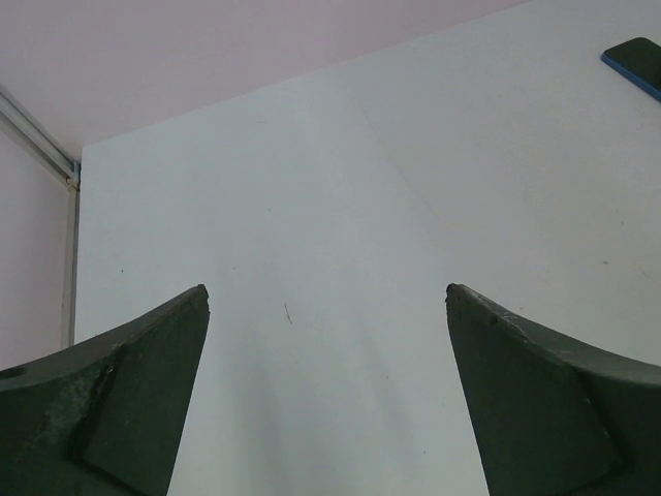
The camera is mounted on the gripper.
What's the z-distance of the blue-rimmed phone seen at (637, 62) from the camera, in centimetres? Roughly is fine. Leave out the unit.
55
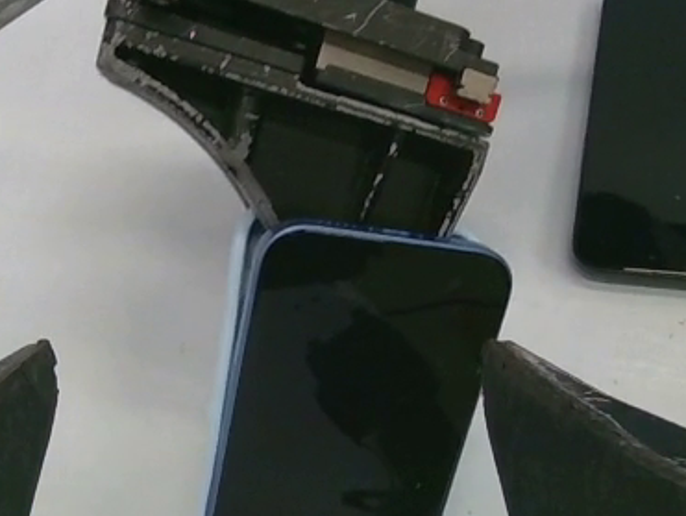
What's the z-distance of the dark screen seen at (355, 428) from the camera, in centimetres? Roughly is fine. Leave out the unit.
20
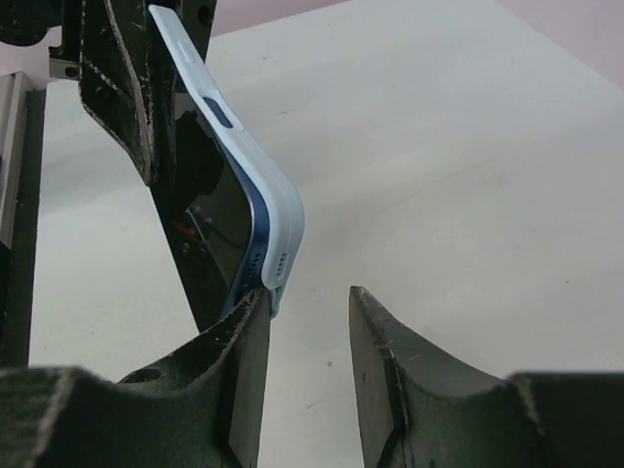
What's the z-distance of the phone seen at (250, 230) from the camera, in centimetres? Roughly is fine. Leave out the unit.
12
